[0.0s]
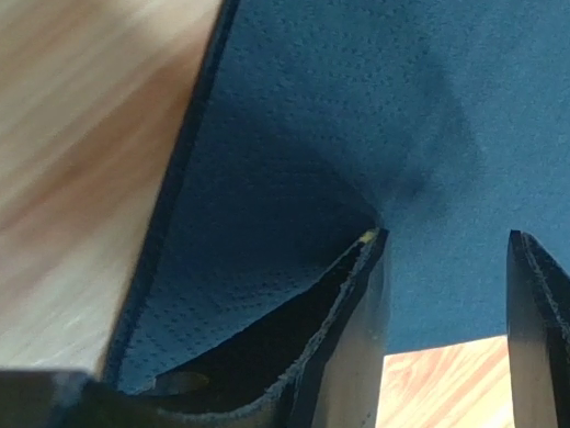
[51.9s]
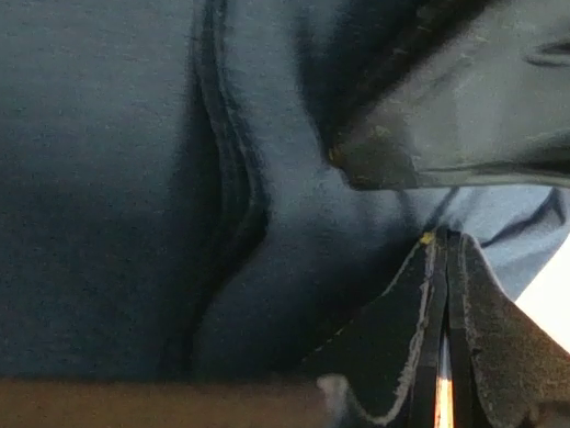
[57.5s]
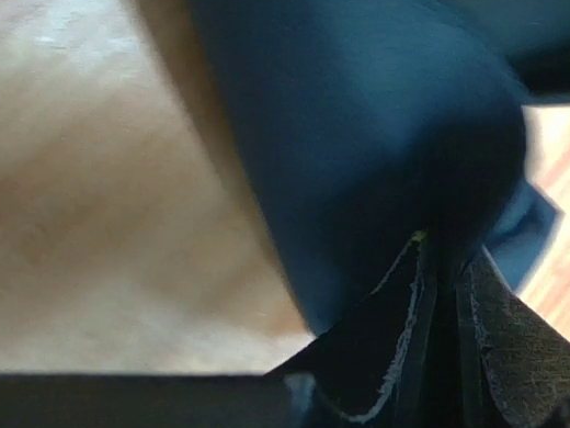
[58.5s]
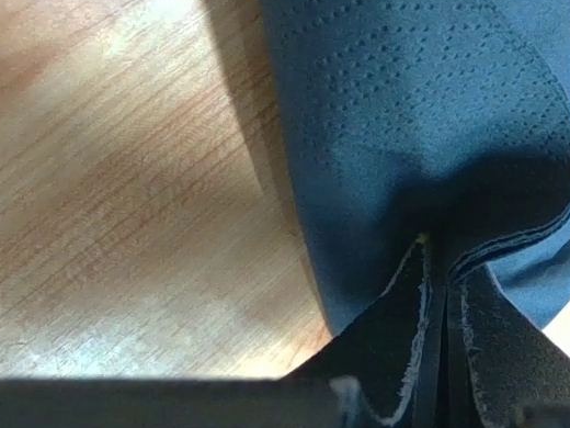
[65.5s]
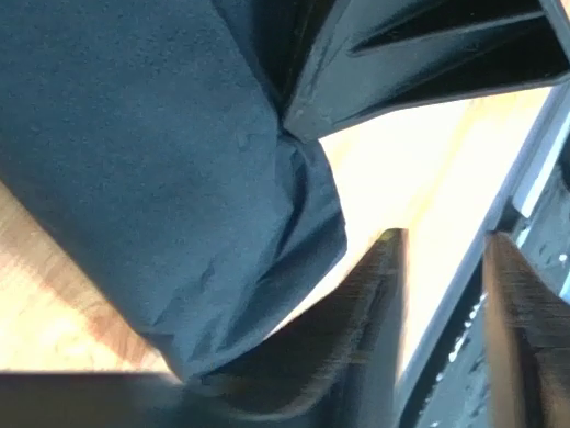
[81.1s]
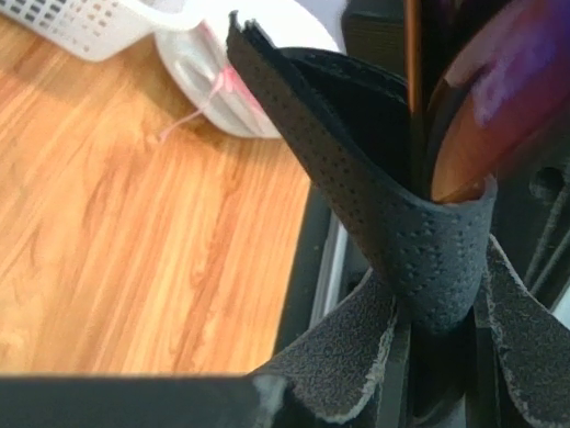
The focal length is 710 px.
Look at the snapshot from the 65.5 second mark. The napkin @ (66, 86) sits 15 cm from the camera.
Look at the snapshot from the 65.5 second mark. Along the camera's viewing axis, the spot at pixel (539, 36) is 16 cm out.
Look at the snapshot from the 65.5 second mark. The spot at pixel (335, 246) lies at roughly 22 cm from the camera.
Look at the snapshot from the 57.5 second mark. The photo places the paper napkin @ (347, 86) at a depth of 10 cm.
